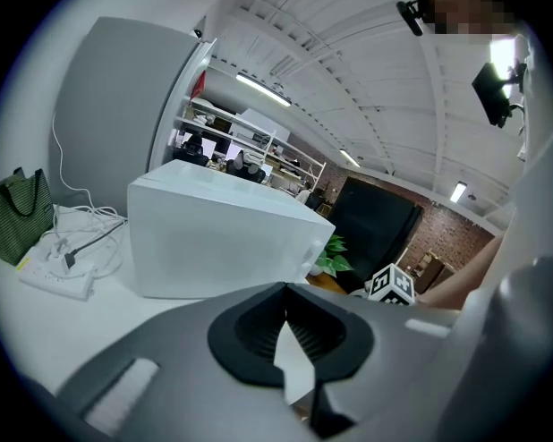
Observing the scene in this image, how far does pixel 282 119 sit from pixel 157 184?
405.0cm

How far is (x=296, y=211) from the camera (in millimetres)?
335

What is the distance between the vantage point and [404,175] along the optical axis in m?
3.12

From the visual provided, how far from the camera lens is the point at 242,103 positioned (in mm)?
2723

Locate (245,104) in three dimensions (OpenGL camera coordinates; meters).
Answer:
(-0.801, 2.935, -2.724)

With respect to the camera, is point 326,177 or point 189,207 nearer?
point 189,207

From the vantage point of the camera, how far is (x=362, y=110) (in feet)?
5.91

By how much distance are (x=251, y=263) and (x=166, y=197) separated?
0.675 feet

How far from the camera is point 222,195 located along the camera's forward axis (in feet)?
0.72

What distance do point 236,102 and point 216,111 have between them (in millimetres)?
1032

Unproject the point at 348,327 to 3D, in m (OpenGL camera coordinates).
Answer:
(0.031, -0.047, -0.046)

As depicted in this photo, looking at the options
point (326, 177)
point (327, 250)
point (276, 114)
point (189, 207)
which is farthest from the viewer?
point (326, 177)

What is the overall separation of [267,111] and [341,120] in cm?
185.5

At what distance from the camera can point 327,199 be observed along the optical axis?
184.05 inches

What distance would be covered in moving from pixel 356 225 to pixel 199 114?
330.9cm

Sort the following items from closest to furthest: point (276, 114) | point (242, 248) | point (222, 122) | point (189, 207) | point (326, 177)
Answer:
point (189, 207) < point (242, 248) < point (276, 114) < point (222, 122) < point (326, 177)

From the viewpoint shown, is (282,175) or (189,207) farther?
(282,175)

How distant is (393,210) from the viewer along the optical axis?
16.93 inches

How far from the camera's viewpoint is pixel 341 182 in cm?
468.3

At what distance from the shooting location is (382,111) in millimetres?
1514

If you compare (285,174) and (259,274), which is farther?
(285,174)

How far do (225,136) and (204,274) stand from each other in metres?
3.07

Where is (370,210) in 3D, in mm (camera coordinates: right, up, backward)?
(405, 43, -507)
